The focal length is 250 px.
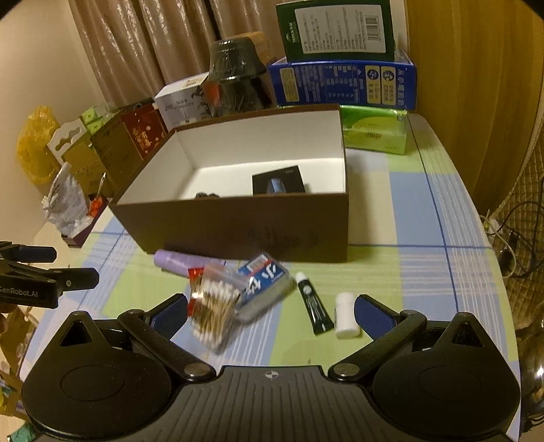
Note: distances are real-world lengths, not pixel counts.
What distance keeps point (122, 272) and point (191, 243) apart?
0.165 metres

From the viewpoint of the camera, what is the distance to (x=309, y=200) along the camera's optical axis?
251 millimetres

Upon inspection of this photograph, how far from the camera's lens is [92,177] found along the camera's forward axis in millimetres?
1046

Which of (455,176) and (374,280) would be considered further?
(455,176)

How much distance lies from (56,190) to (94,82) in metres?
1.122

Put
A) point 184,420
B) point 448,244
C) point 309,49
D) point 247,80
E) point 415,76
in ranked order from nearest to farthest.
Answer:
1. point 184,420
2. point 448,244
3. point 415,76
4. point 309,49
5. point 247,80

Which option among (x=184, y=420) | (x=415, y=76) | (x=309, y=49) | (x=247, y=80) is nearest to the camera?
(x=184, y=420)

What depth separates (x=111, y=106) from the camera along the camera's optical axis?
1.168 metres

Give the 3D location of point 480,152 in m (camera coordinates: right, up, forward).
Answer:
(0.667, 0.266, 0.573)

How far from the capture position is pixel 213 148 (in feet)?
1.660

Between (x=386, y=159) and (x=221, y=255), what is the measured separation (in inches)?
14.11

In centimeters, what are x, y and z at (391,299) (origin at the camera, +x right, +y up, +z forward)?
(14.4, -7.7, 27.5)

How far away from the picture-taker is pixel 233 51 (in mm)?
390

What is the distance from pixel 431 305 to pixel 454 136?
608 mm

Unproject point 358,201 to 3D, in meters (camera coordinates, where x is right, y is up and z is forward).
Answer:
(0.140, 0.055, 0.389)

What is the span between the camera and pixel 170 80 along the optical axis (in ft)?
4.335

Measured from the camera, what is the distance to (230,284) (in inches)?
10.88

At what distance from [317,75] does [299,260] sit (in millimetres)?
339

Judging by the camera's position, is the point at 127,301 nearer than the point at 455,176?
Yes

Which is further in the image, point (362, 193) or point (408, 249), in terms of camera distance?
point (362, 193)

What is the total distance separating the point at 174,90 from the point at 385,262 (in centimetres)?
55.3

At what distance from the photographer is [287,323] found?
0.286 metres

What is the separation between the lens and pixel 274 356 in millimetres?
260
